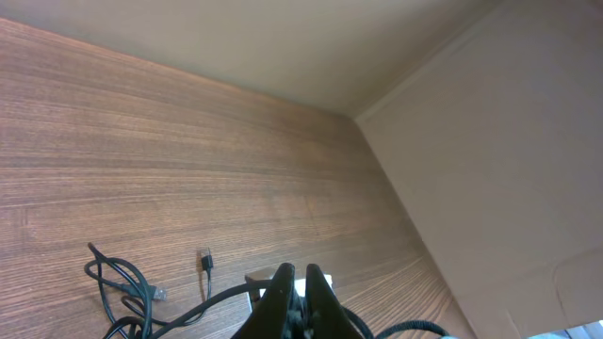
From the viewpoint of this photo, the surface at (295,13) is 60.1 cm away.
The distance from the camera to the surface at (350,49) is 76.4 cm.
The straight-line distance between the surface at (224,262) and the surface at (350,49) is 59.3 cm.
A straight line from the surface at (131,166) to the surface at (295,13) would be 41.9 cm long.
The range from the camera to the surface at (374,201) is 85.9 cm.
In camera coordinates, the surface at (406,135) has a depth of 99.7 cm.
